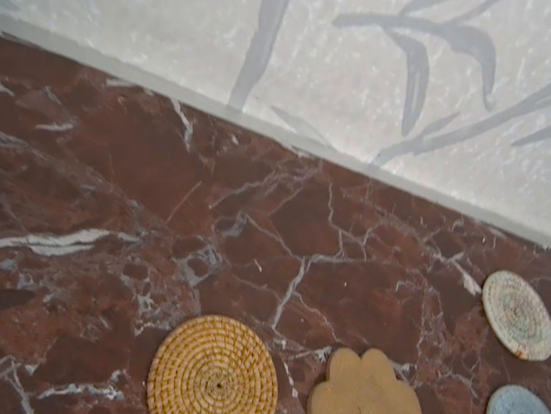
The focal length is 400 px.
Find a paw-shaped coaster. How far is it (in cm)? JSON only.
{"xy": [364, 410], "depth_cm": 36.0}
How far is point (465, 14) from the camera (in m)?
0.388
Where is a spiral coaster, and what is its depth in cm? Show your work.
Location: (212, 383)
Endpoints: (147, 391), (277, 391)
Span in the image = 277 - 147 = 130 px
Physical span ~ 10.5 cm
Distance = focal length * physical span / span in the image = 400 * 10.5 / 130 = 32.3 cm
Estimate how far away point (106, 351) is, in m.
0.306
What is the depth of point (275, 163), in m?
0.457
